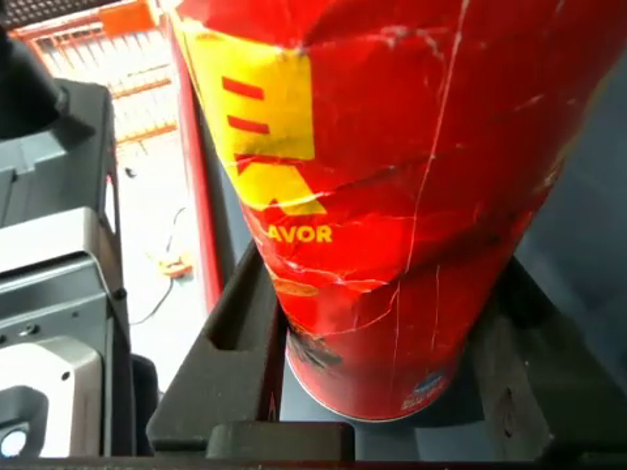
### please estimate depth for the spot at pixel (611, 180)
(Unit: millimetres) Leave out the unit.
215

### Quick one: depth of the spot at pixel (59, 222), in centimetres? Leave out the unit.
34.3

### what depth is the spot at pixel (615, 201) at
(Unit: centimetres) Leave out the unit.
20.7

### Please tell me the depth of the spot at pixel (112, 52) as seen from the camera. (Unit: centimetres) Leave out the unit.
74.4

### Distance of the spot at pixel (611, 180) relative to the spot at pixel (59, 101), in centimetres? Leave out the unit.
46.3

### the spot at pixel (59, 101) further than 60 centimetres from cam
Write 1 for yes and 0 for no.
0

